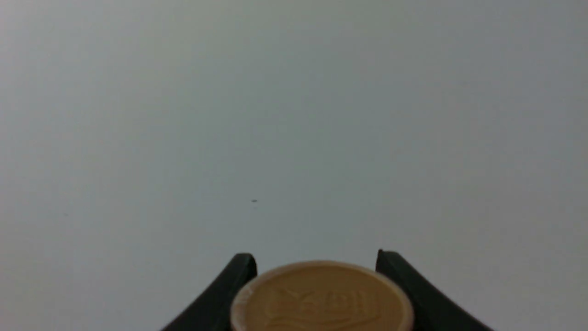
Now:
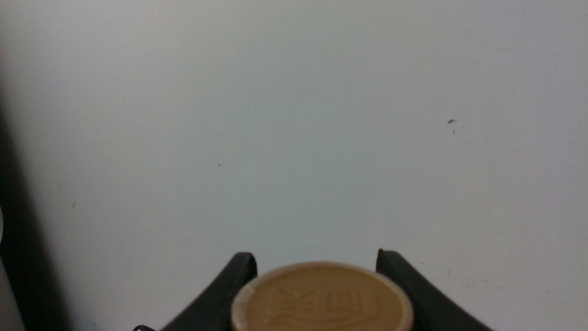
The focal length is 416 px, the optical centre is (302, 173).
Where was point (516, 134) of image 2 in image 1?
[291, 214]
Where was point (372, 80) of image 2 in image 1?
[200, 167]
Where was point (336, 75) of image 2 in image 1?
[172, 160]
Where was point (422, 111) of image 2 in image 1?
[234, 193]
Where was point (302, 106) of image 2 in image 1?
[144, 180]
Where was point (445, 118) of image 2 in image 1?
[249, 200]
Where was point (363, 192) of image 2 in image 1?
[189, 249]
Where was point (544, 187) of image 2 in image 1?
[306, 249]
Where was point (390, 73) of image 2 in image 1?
[213, 164]
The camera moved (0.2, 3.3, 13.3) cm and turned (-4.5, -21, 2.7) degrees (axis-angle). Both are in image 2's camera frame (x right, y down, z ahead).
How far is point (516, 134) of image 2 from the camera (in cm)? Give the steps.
In image 1: (291, 214)
Lens distortion: small
Corrected for the turn = (291, 214) rotated by (4.5, 21, -2.7) degrees = (450, 179)
Disparity in x = 450 - 516 = -66 px
Pixels from centre = 450 - 302 = 148 px
Depth = (focal length × move right - pixels from centre × move ahead) / disparity = (416 × 0.2 - 148 × 13.3) / (-66) = (83.2 - 1968.4) / (-66) = -1885.2 / (-66) = 28.6 cm
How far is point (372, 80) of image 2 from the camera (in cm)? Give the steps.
In image 1: (200, 167)
Lens distortion: small
Corrected for the turn = (200, 167) rotated by (4.5, 21, -2.7) degrees = (354, 135)
Disparity in y = 135 - 80 = 55 px
Pixels from centre = 135 - 173 = -38 px
Depth = (focal length × move down - pixels from centre × move ahead) / disparity = (416 × 3.3 - (-38) × 13.3) / 55 = (1372.8 - (-505.4)) / 55 = 1878.2 / 55 = 34.1 cm
